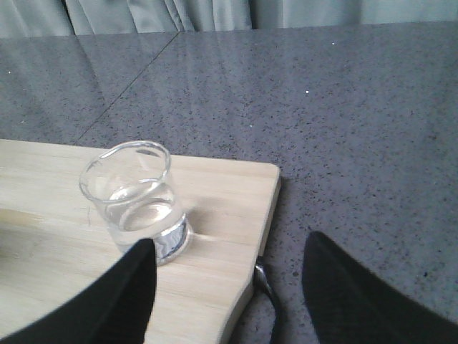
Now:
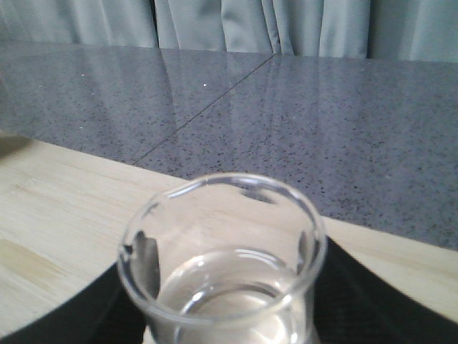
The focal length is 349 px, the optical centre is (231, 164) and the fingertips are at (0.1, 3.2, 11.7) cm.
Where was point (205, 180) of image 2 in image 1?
[119, 147]
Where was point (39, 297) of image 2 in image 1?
[32, 233]
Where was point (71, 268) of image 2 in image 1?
[48, 214]
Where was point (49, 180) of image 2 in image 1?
[13, 166]
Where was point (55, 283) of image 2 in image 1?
[41, 224]
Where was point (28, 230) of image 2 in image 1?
[10, 199]
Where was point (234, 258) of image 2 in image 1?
[139, 184]
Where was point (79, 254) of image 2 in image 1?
[51, 206]
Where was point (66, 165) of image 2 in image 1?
[22, 153]
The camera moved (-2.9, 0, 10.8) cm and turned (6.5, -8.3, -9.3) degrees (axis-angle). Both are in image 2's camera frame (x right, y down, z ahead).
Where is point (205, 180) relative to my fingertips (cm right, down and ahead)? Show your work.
Match in image 1: (119, 147)
Lens distortion: small
Corrected for the turn = (119, 147) rotated by (-6.5, 8.3, 9.3) degrees = (173, 173)
Disparity in x = 173 - 205 = -32 px
Pixels from centre = 173 - 231 = -58 px
Depth = (focal length · move right - pixels from centre · move ahead) / disparity = (349 · (-2.9) - (-58) · 10.8) / (-32) = (-1012.1 - (-626.4)) / (-32) = -385.7 / (-32) = 12.1 cm
Right of the camera = (x - centre x) · depth / focal length = (205 - 231) · 12.1 / 349 = -0.9 cm
Down from the camera = (y - centre y) · depth / focal length = (180 - 164) · 12.1 / 349 = 0.6 cm
Offset = (right, down, depth) - fingertips = (-0.9, 0.6, 12.1) - (0.1, 3.2, 11.7) = (-1.0, -2.6, 0.4) cm
Is that point where the fingertips would close? no
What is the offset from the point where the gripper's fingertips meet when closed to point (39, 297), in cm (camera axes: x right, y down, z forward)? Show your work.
Match in image 1: (32, 233)
Lens distortion: small
Corrected for the turn = (32, 233) rotated by (-6.5, 8.3, 9.3) degrees = (80, 241)
Disparity in y = 241 - 297 = -56 px
Pixels from centre = 241 - 164 = 77 px
Depth = (focal length · move down - pixels from centre · move ahead) / disparity = (349 · 0 - 77 · 10.8) / (-56) = (0 - 831.6) / (-56) = -831.6 / (-56) = 14.8 cm
Right of the camera = (x - centre x) · depth / focal length = (39 - 231) · 14.8 / 349 = -8.1 cm
Down from the camera = (y - centre y) · depth / focal length = (297 - 164) · 14.8 / 349 = 5.6 cm
Offset = (right, down, depth) - fingertips = (-8.1, 5.6, 14.8) - (0.1, 3.2, 11.7) = (-8.2, 2.4, 3.1) cm
Is that point where the fingertips would close? no
